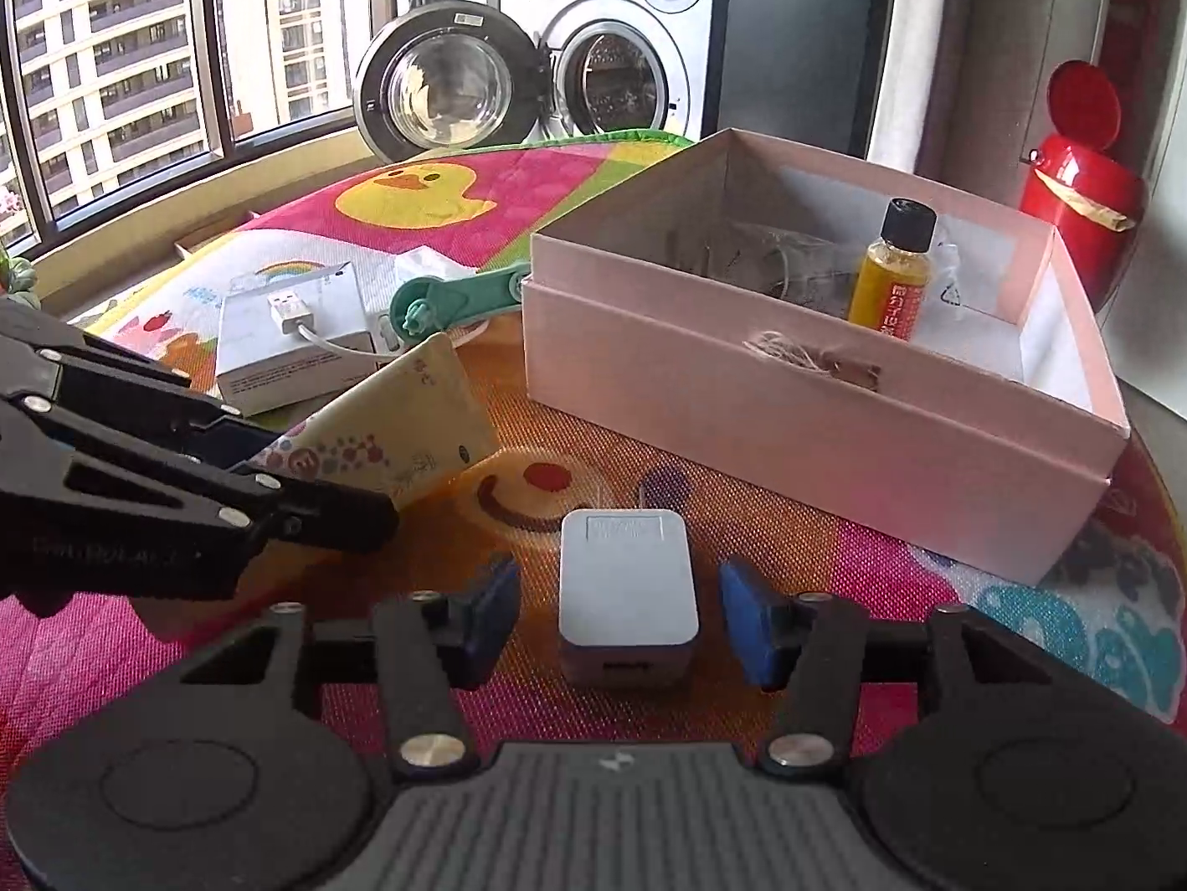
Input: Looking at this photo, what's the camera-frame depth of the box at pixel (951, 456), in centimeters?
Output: 16.1
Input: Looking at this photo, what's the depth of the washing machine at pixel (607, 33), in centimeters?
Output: 129.3
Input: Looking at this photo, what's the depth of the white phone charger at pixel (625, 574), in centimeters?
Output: 14.0
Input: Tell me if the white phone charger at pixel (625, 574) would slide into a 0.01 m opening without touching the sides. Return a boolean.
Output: false
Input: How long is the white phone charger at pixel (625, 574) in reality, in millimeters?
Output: 43
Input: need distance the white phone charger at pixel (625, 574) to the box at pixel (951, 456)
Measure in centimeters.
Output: 9.9
